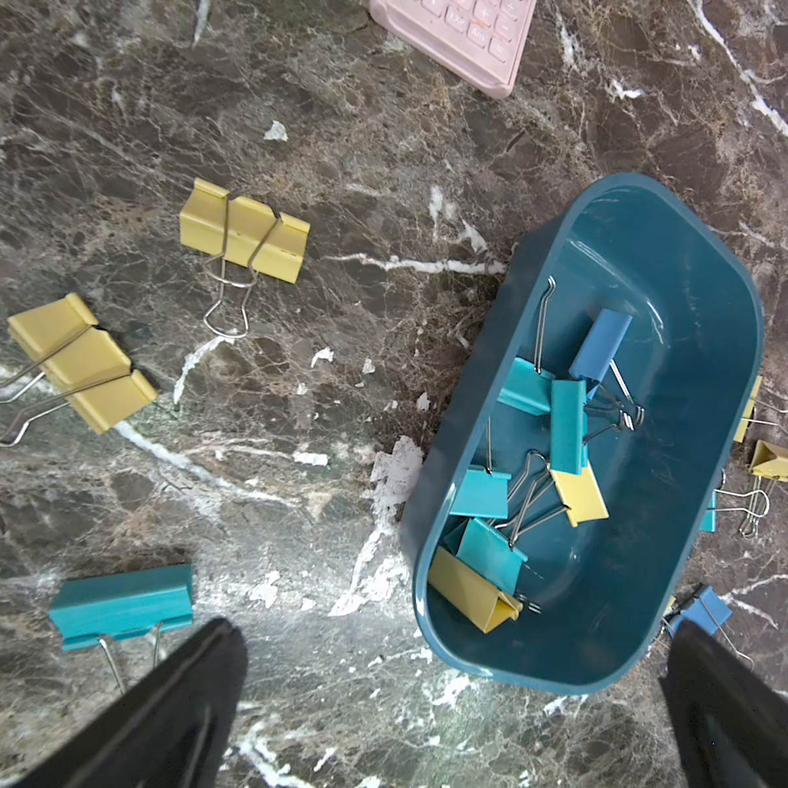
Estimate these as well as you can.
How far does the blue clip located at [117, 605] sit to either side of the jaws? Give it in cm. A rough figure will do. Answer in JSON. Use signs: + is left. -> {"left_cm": 15}
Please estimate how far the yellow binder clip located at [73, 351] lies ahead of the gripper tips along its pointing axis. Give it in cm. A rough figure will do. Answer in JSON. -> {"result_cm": 10}
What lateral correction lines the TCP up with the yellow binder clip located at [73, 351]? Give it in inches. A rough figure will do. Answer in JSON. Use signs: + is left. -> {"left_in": 6}
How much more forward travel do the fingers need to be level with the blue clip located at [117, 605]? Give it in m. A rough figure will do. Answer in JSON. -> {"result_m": 0.07}
